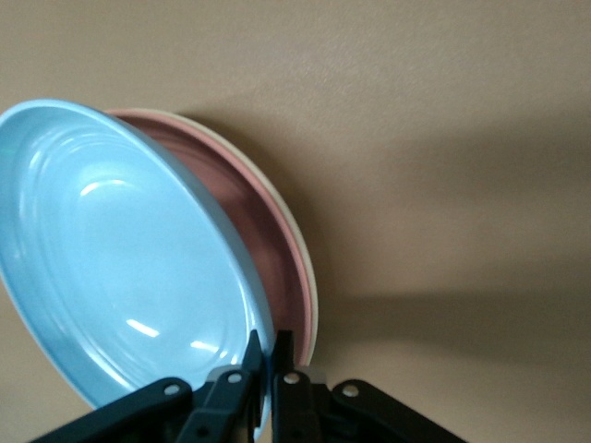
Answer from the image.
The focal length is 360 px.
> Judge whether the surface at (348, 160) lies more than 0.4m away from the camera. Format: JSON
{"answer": false}
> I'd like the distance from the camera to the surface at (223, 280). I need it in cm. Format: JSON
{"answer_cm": 17.1}
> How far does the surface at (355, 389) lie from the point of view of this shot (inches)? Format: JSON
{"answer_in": 4.3}
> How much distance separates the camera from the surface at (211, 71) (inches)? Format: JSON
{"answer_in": 7.5}
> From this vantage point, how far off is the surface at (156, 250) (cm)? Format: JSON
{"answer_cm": 18.3}
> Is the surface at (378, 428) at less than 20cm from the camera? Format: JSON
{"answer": true}
